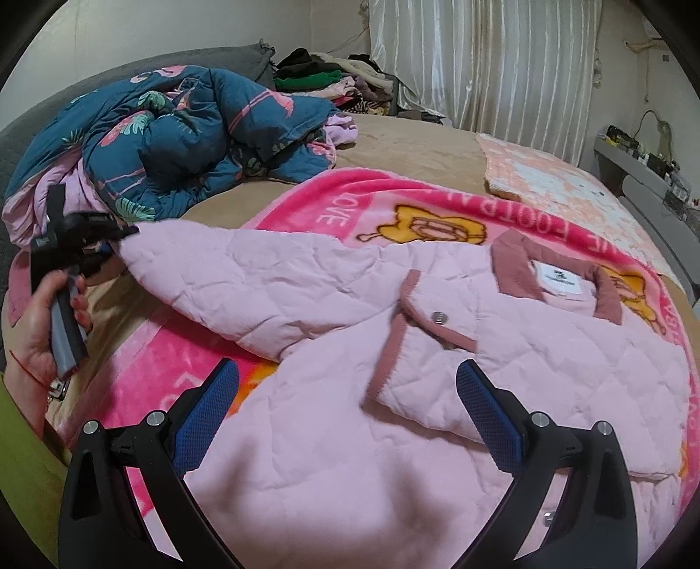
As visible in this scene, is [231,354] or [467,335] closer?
[467,335]

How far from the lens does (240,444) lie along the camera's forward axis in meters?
0.161

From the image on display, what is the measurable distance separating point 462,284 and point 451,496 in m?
0.216

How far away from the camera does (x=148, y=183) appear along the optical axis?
1.506ft

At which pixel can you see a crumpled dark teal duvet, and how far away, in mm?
(183,132), 449 mm

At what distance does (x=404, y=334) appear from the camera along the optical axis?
0.205 metres

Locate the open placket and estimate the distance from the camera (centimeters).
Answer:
(394, 345), 19.6 centimeters

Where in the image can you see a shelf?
(647,184)

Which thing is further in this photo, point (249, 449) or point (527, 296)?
point (527, 296)

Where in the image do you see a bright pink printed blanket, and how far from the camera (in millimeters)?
(438, 201), 454 millimeters

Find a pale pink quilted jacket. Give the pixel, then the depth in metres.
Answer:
(438, 351), 0.198 metres

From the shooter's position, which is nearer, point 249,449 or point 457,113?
point 249,449

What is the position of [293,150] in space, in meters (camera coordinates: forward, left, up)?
(0.607, 0.138, 0.345)

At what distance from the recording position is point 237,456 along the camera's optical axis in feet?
0.503

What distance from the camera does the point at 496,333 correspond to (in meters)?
0.203

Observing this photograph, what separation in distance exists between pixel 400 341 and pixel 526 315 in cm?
13.3

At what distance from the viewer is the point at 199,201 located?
0.571 m

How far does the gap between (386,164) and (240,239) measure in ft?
1.663

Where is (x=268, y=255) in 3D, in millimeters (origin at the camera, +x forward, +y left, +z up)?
(318, 97, 39)

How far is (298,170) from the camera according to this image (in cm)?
59.2

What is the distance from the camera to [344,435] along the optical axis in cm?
17.7

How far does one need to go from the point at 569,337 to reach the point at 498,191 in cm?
47.8
